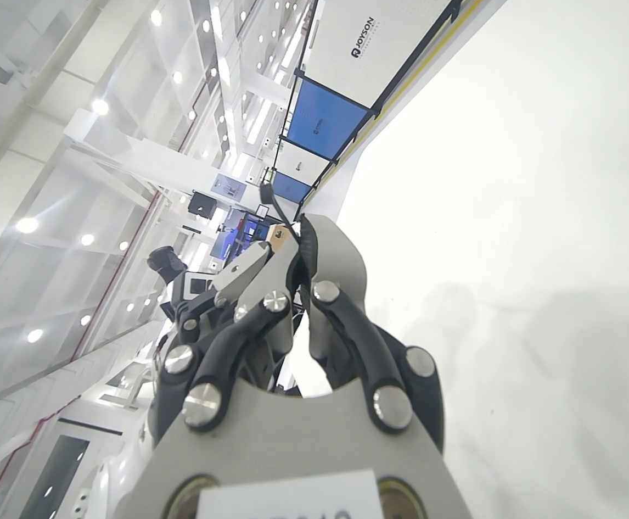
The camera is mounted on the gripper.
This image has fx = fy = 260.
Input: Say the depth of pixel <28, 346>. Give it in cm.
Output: 395.8
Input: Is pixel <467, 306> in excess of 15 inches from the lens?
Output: nope
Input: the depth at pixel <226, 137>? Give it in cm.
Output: 562.0
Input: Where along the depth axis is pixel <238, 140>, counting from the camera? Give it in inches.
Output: 219.3
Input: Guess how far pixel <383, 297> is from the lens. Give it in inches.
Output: 12.4
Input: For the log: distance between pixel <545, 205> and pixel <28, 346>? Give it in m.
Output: 6.270
